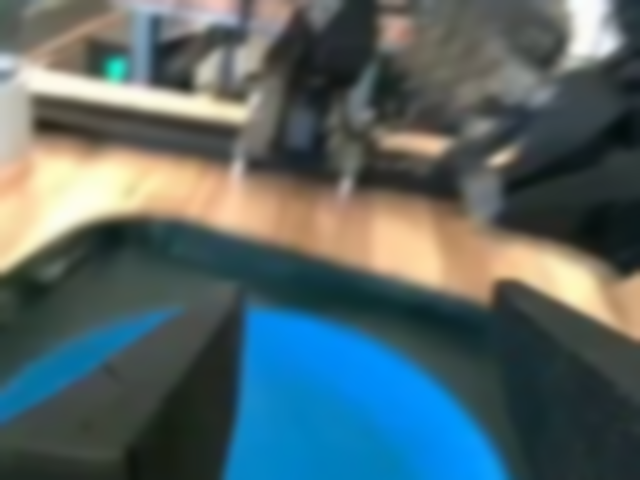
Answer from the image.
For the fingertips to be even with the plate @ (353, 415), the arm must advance 19.8 centimeters.
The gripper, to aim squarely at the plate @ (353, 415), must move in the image down.
